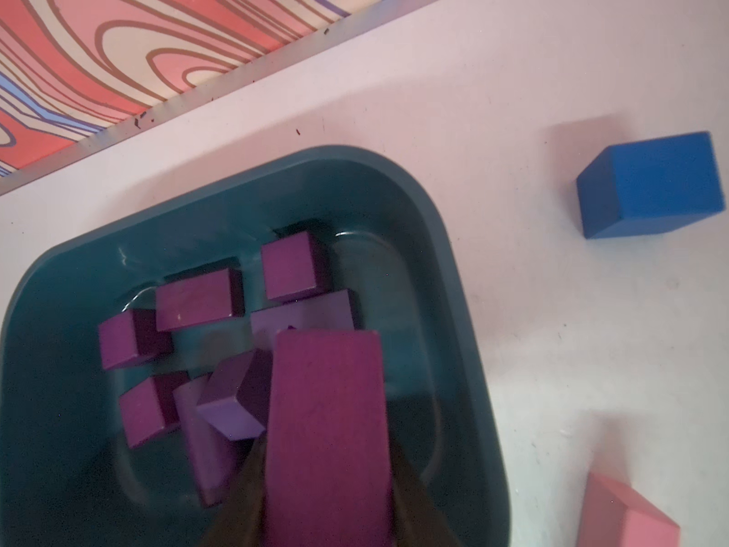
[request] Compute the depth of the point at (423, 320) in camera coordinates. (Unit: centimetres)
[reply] Roughly 16.8 centimetres from the viewpoint.
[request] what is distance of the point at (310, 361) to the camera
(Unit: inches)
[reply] 3.5 inches from the camera.
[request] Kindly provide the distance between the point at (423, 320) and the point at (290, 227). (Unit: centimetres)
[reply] Around 8.8 centimetres.
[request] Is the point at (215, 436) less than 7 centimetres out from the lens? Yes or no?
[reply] No
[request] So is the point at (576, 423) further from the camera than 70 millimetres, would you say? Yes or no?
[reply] Yes
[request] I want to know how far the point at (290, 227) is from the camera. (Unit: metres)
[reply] About 0.172 metres.
